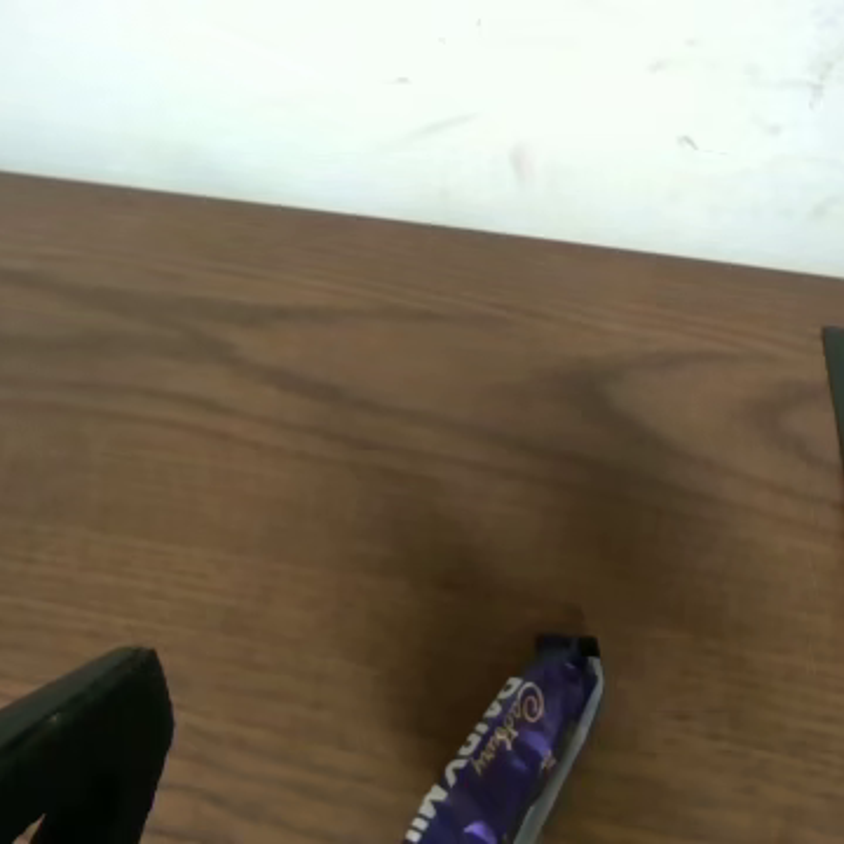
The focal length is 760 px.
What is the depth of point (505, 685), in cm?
27.9
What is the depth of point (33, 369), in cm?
35.8
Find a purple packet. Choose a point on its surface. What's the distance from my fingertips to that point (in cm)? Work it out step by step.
Where the fingertips would meet: pixel (504, 692), depth ≈ 9.5 cm
Purple packet: pixel (488, 805), depth ≈ 23.5 cm
Ahead = object depth - fingertip depth = 23.5 - 9.5 = 14.0 cm
Right of the fingertips ≈ -0.6 cm
Down from the fingertips ≈ 8.5 cm
Distance = sqrt(ahead^2 + right^2 + down^2) = sqrt(14.0^2 + (-0.6)^2 + 8.5^2) = 16.4 cm
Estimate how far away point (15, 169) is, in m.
0.48
